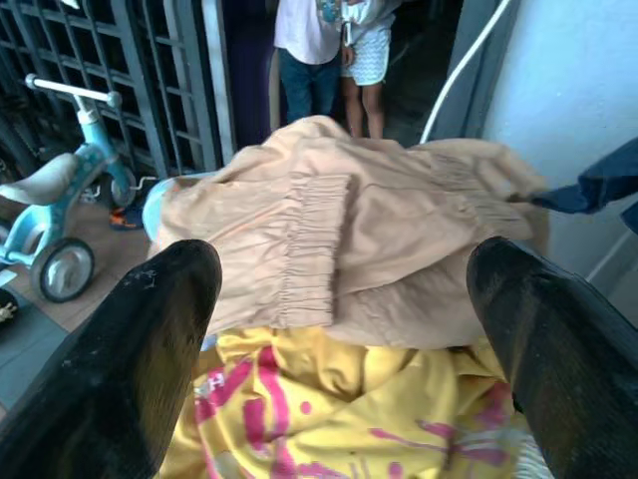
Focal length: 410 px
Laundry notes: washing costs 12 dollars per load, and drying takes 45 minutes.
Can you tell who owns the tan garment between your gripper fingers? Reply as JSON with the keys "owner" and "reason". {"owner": null, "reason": "The photo can't show who owns the garment."}
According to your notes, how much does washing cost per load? Washing costs 12 dollars per load.
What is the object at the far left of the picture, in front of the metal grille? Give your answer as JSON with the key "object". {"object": "child's ride-on bike"}
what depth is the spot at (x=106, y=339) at About 6.1 cm.
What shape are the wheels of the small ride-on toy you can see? Round, like discs
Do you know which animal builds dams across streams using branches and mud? Beavers build dams across streams using branches and mud.
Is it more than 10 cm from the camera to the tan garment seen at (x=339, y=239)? Yes.
